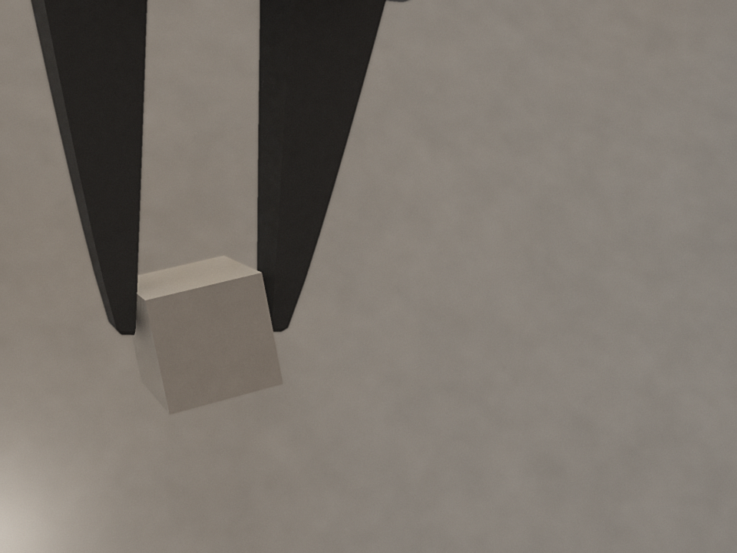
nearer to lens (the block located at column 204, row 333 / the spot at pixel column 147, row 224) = the block located at column 204, row 333
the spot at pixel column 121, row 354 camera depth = 4.1 ft
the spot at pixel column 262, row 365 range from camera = 0.8 ft
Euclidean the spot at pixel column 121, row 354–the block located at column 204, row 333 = 3.4 ft
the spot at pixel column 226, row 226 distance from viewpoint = 4.5 ft
